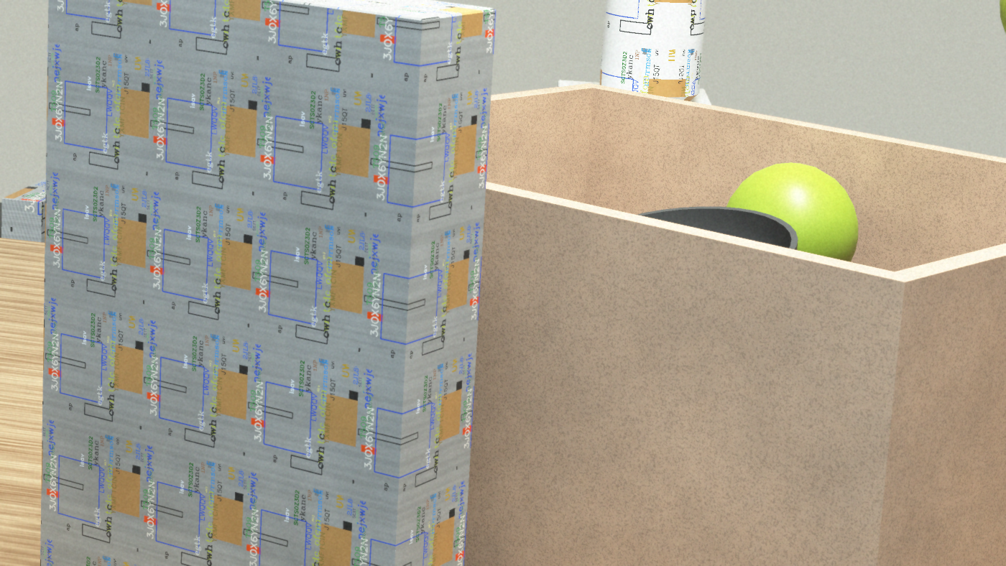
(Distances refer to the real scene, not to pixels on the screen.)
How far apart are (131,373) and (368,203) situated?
157mm

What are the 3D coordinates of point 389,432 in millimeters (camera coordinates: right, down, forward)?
(-48, 62, 1005)

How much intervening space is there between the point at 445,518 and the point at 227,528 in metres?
0.10

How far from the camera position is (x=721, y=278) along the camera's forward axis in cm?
101.7

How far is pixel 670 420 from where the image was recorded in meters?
1.04

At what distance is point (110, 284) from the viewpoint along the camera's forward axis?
1.07m

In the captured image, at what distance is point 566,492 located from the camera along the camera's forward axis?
1090mm

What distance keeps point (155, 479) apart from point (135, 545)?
36 mm

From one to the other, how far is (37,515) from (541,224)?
1.211 ft

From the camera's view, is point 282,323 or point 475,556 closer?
point 282,323

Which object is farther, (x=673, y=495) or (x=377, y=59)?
(x=673, y=495)

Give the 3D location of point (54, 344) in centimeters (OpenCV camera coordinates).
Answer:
(-20.5, 2.8, 109.6)

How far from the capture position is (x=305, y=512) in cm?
103.6

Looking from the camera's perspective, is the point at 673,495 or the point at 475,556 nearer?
the point at 673,495

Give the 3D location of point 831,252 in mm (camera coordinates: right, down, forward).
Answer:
(170, -16, 1246)

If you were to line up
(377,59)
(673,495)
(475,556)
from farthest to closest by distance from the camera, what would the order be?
(475,556) > (673,495) > (377,59)

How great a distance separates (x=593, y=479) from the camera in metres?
1.08

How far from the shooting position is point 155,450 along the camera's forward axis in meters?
1.07

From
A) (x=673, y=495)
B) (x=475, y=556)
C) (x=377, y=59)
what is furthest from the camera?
(x=475, y=556)

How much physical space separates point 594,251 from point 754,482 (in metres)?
0.12

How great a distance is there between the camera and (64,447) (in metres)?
1.10

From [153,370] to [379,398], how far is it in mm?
122

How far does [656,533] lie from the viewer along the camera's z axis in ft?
3.47
